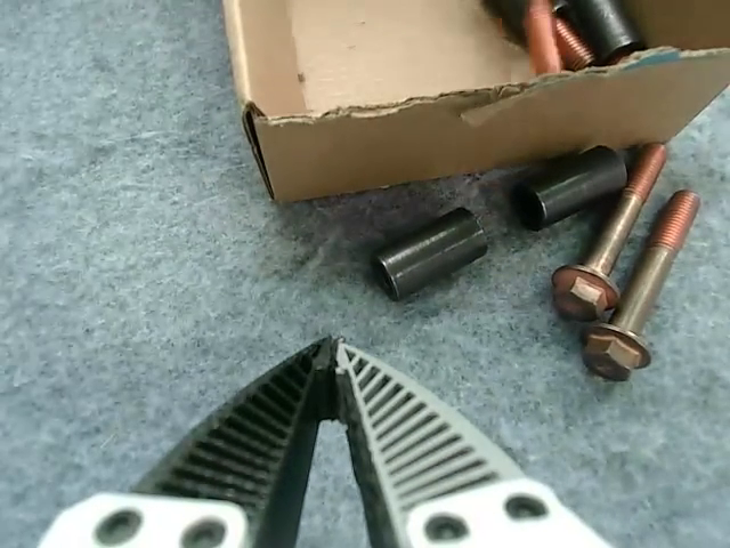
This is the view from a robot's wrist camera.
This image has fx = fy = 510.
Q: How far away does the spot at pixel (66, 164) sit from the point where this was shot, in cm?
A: Somewhere near 18.5 cm.
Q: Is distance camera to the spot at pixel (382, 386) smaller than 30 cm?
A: yes
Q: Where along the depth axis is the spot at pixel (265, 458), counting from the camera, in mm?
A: Around 89 mm.
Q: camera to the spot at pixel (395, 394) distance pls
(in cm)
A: Somewhere near 10.7 cm.
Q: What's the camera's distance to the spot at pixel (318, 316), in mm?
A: Estimated at 167 mm.
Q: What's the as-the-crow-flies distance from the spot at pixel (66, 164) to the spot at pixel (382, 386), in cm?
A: Roughly 14.8 cm.
